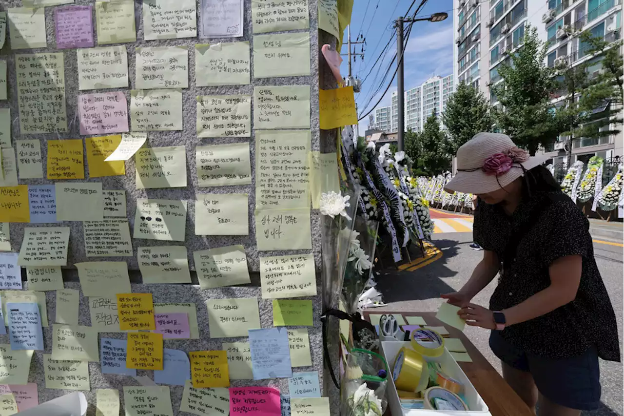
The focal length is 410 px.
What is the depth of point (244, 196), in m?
0.807
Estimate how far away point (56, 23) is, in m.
0.824
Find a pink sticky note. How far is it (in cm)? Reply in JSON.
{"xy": [103, 113], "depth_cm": 83.2}
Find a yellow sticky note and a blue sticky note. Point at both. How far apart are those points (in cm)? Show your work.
Yellow sticky note: pixel (281, 55), depth ~ 77.4 cm
Blue sticky note: pixel (270, 353), depth ~ 83.7 cm
Gap across the image ~ 59.0 cm
Depth gap = 83.7 - 77.4 = 6.3 cm
Distance = sqrt(gap across the image**2 + depth gap**2) = sqrt(59.0**2 + 6.3**2) = 59.3 cm
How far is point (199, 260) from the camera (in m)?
0.835
